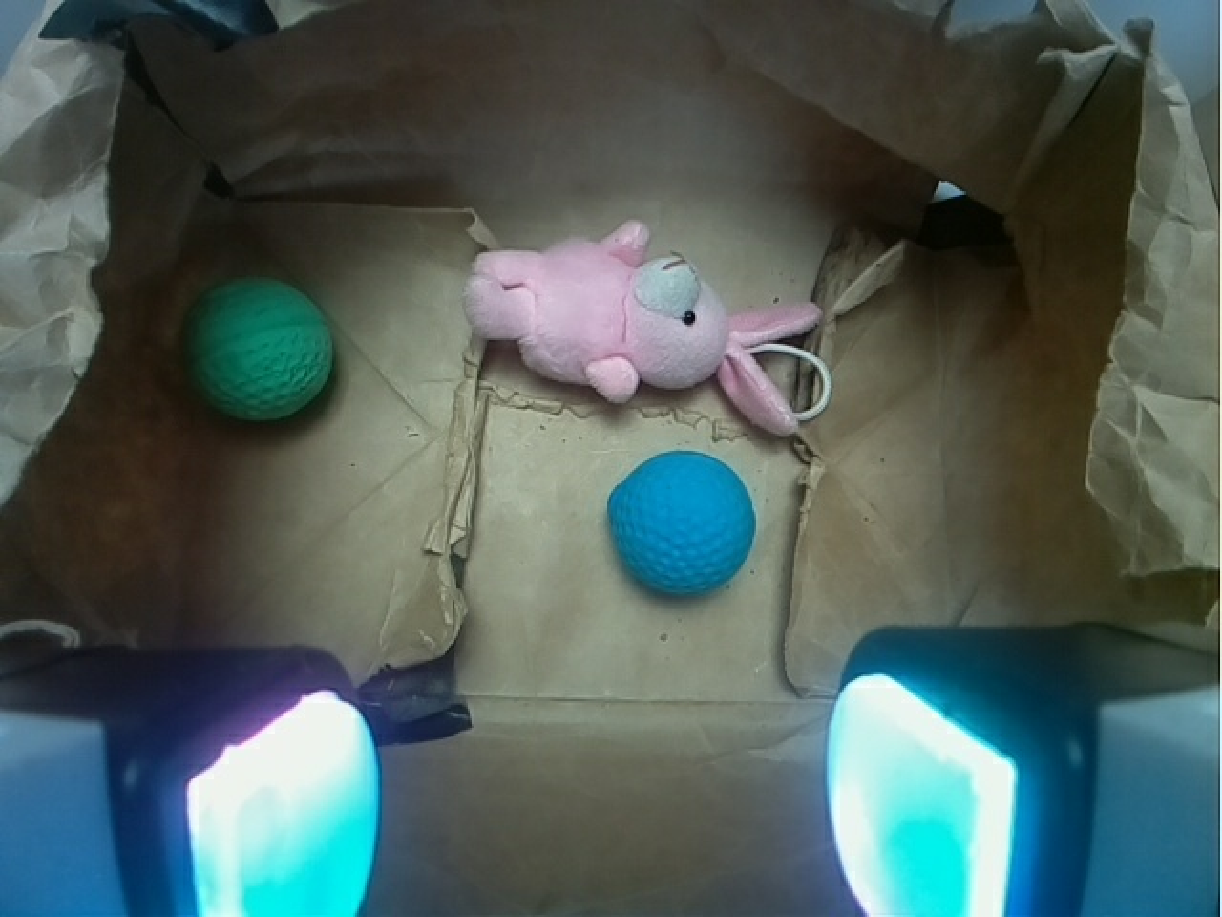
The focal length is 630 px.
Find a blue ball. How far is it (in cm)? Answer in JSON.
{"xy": [684, 522], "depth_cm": 17.4}
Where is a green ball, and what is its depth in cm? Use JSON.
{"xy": [260, 348], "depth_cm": 17.0}
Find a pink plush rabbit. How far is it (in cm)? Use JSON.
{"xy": [623, 325], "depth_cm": 18.0}
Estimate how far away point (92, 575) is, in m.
0.164
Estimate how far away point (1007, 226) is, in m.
0.162
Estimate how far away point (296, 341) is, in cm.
17.6
